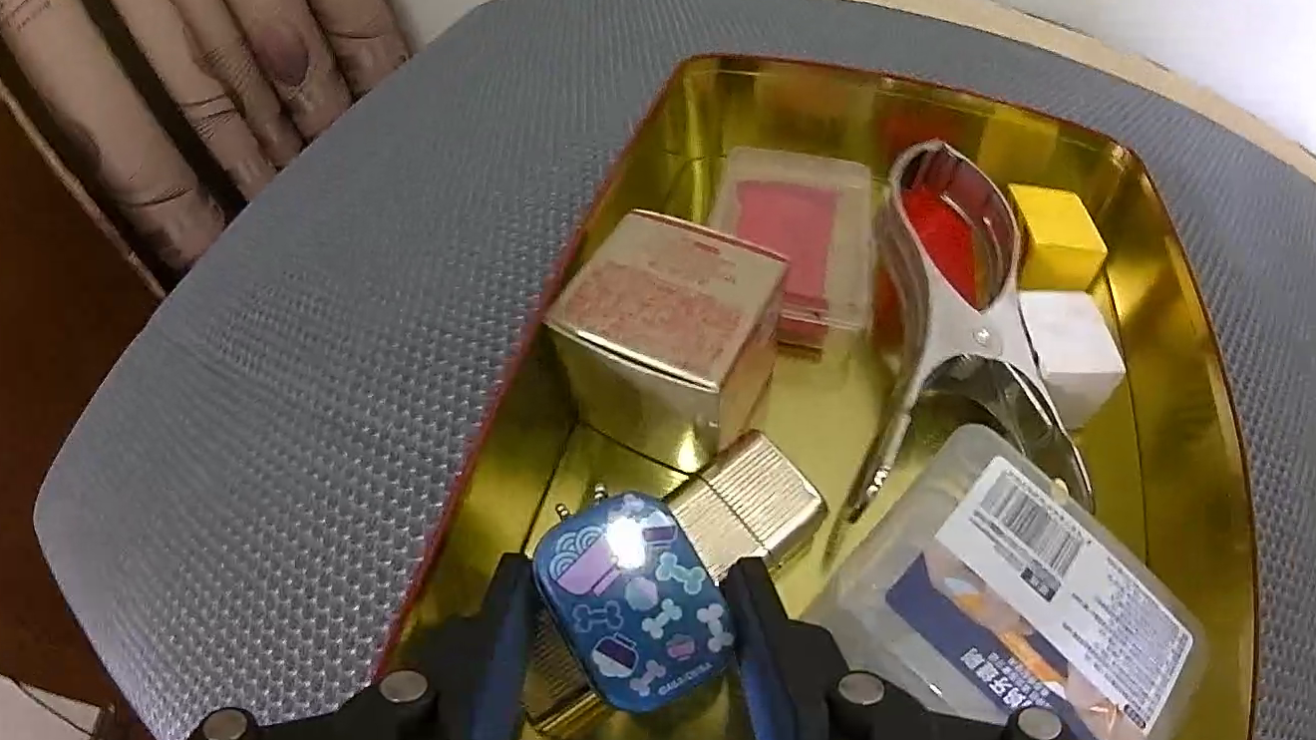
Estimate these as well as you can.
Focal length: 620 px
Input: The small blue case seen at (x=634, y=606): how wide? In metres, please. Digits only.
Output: 0.029
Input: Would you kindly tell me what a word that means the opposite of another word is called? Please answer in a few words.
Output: An antonym
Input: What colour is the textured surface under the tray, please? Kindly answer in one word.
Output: Grey
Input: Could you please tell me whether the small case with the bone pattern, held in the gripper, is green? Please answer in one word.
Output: No
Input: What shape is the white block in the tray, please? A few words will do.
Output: Roughly a cube
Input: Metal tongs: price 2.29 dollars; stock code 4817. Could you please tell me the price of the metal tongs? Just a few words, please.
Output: 2.29 dollars
